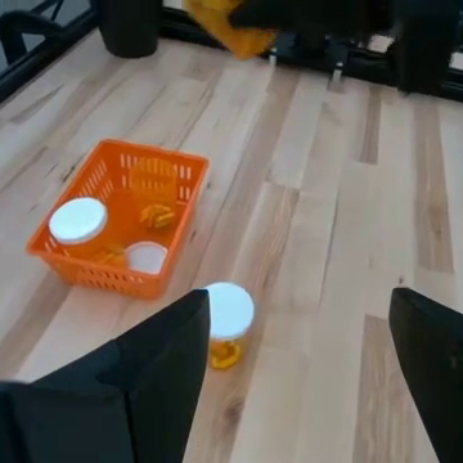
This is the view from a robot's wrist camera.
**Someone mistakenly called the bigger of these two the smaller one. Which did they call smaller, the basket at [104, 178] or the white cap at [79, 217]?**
the basket

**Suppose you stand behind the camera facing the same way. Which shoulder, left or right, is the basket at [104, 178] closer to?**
left

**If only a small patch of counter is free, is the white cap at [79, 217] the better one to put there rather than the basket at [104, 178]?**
yes

